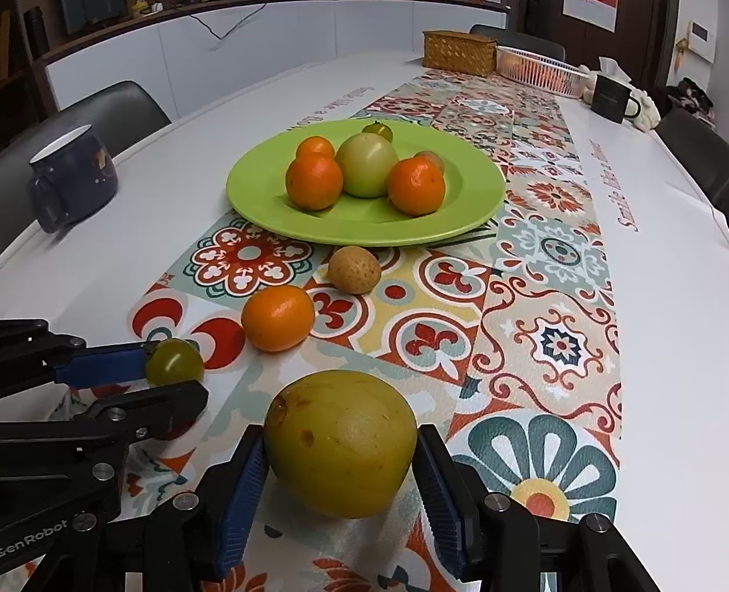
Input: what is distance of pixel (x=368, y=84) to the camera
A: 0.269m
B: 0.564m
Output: B
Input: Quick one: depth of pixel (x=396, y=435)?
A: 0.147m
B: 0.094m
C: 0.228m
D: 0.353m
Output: B
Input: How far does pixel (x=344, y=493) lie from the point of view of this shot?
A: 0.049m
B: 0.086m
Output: B
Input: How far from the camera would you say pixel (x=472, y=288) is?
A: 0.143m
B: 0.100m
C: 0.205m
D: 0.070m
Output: C
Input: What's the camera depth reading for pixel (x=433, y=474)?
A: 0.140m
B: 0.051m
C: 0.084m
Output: C
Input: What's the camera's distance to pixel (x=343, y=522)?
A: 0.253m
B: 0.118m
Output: B
